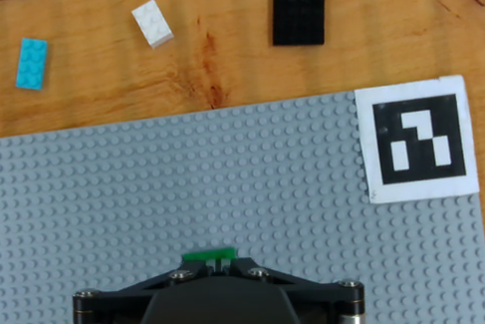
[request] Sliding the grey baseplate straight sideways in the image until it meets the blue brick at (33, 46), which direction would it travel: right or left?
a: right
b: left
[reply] b
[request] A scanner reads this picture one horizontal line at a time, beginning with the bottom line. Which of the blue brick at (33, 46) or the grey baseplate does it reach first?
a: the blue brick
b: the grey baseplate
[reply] b
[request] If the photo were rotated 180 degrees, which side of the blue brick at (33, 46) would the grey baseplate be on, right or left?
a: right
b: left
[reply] b
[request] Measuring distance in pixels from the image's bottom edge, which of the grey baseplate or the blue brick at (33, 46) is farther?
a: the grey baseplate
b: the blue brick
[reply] b
